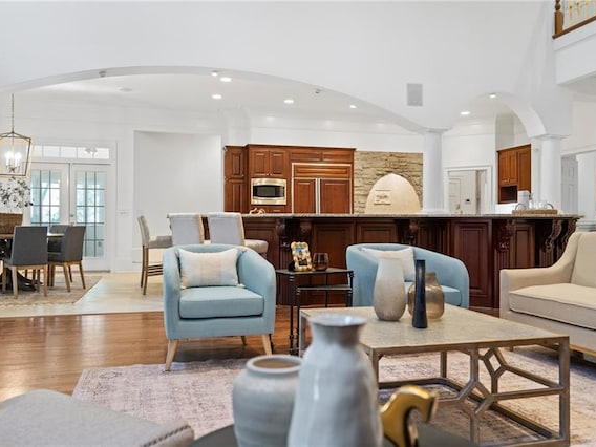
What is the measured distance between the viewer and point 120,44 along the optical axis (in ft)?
16.3

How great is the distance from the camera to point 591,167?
906cm

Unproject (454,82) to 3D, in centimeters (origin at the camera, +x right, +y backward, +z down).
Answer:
(191, -608, -172)

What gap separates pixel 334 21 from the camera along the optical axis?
18.5 feet

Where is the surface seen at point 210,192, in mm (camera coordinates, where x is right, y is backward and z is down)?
(-1861, -10426, -657)

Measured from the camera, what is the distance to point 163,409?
248cm

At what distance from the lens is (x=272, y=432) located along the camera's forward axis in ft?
2.88

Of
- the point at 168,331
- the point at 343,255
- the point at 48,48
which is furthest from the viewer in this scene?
the point at 343,255

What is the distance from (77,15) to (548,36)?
5.56 metres

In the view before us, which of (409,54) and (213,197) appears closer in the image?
(409,54)

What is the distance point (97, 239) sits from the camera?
9.32 m

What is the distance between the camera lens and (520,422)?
2378 millimetres

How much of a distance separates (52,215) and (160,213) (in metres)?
2.01

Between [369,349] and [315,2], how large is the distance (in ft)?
15.3

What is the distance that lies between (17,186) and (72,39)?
16.1 feet

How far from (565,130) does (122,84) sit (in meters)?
6.36

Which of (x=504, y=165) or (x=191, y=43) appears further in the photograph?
(x=504, y=165)

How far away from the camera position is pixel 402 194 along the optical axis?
10162mm

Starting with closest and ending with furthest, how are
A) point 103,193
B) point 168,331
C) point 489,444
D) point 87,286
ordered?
point 489,444, point 168,331, point 87,286, point 103,193

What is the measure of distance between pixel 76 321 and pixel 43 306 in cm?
105

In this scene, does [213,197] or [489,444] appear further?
[213,197]

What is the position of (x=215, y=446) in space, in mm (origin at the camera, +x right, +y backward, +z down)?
(-179, -1064, 483)

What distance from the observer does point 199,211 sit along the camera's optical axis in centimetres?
1039
